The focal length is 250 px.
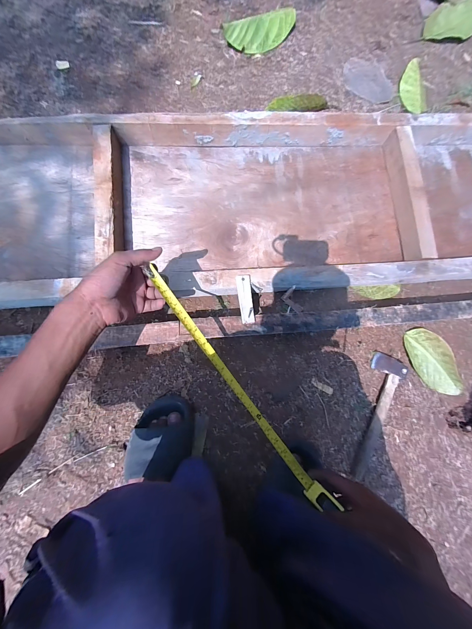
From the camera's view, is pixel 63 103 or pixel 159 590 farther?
pixel 63 103

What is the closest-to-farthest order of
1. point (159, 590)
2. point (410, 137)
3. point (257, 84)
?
point (159, 590) → point (410, 137) → point (257, 84)

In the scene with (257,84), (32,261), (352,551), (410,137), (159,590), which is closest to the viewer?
(159,590)

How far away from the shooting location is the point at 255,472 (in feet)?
1.67

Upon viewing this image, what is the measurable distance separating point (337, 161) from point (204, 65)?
0.43m

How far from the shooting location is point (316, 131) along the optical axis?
58.5cm

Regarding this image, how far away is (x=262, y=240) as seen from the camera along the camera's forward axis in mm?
568

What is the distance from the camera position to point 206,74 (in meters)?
0.64

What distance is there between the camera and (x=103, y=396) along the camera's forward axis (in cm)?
50.1

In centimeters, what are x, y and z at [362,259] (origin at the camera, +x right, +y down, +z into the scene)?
(29.5, -12.8, 58.1)

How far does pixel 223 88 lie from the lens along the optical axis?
0.64 meters

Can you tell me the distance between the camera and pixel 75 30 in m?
0.63

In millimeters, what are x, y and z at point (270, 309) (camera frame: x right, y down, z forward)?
(78, -12, 565)

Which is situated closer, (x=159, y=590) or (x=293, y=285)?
(x=159, y=590)

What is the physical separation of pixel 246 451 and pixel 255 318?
0.28m

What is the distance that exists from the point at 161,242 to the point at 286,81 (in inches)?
22.05

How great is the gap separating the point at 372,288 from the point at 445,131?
44.6 cm

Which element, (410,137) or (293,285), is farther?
(410,137)

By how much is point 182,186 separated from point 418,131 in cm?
59.0

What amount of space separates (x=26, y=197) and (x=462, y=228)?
1.00m

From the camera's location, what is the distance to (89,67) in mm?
618

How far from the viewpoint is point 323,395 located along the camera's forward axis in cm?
54.4

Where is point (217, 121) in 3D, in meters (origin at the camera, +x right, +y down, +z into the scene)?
(-0.040, -0.424, 0.544)
